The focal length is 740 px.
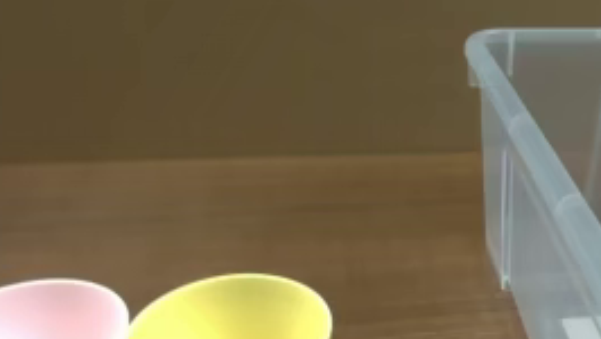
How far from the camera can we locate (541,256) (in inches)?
12.11

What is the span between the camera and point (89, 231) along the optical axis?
1.752 feet

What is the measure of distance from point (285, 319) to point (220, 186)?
0.924 feet

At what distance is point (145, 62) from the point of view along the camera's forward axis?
1.966 ft

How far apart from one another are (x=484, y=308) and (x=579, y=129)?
0.443 ft

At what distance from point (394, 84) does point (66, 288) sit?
0.344 metres

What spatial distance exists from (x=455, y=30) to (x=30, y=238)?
34.0cm

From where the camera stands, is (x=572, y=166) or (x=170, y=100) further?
(x=170, y=100)

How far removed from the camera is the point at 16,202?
0.582 m

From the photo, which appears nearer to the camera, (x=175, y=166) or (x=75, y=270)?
(x=75, y=270)

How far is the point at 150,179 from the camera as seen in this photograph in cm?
60.5

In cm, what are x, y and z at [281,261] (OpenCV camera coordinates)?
(-1.1, 5.9, 47.7)

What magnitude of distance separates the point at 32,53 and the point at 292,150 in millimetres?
204

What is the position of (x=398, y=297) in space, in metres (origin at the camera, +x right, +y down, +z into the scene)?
(0.059, 0.076, 0.431)

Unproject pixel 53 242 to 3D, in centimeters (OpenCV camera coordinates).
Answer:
(-16.0, 5.0, 52.1)

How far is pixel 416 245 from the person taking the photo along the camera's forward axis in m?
0.485

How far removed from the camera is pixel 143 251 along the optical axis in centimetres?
50.3

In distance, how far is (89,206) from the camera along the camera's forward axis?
1.860 feet

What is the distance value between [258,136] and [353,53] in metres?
0.105

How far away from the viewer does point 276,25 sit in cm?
58.1
